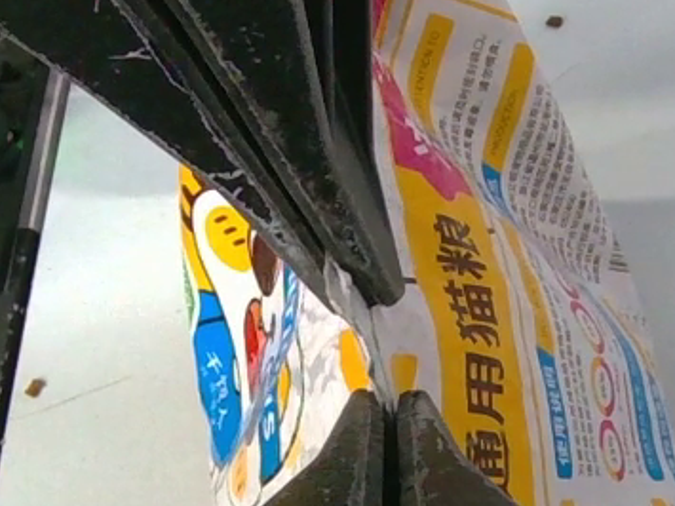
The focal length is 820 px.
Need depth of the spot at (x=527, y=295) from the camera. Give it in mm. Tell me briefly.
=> Approximately 212 mm.
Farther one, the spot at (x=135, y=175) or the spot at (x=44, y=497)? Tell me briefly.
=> It's the spot at (x=135, y=175).
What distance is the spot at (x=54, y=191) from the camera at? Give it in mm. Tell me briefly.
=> Roughly 527 mm.
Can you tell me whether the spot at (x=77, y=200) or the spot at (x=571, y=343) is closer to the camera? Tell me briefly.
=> The spot at (x=571, y=343) is closest.
